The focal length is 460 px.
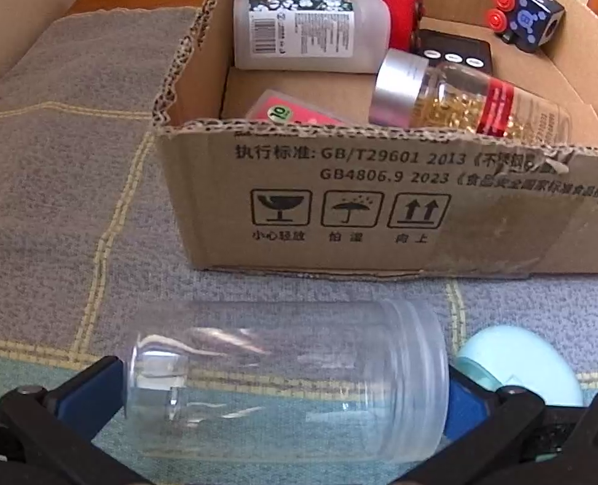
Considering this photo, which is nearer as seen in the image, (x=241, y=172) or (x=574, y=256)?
(x=241, y=172)

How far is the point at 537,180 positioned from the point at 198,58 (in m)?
0.132

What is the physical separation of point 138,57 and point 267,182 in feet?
0.647

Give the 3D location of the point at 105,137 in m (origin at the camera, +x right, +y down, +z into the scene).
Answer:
(-0.105, -0.058, 0.231)

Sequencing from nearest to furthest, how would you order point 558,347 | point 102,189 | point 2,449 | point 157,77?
1. point 2,449
2. point 558,347
3. point 102,189
4. point 157,77

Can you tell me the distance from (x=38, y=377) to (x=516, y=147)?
0.626ft

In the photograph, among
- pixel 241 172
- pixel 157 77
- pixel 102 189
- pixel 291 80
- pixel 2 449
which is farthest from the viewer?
pixel 157 77

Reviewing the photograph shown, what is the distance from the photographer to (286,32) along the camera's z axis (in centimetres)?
21.7

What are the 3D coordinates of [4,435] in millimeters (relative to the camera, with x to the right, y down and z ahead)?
(-60, 40, 74)

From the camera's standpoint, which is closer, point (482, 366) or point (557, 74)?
point (482, 366)

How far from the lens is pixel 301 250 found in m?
0.172

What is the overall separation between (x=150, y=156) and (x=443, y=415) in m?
0.186

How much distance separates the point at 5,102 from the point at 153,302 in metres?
0.193

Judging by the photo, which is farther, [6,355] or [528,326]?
[528,326]

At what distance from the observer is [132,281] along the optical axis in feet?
0.597

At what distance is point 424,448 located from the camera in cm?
11.3

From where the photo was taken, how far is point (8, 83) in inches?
10.38

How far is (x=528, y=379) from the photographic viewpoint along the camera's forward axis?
143mm

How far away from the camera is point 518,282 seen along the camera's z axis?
19.2cm

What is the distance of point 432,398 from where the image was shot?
112mm

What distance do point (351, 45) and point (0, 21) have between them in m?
0.269

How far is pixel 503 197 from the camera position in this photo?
0.148m

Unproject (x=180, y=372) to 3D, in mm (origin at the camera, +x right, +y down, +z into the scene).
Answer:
(-34, 38, 125)
